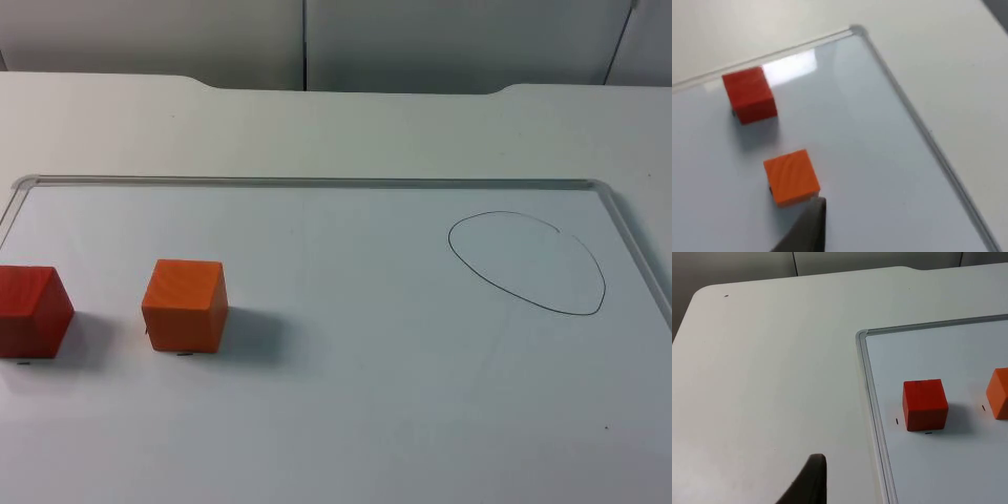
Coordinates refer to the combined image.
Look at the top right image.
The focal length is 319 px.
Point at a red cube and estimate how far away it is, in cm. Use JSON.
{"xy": [750, 94], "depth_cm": 37.9}
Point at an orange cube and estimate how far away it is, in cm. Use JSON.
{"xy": [792, 175], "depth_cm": 34.5}
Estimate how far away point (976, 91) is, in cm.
49.3
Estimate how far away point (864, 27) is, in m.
0.51
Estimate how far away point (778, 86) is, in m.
0.45
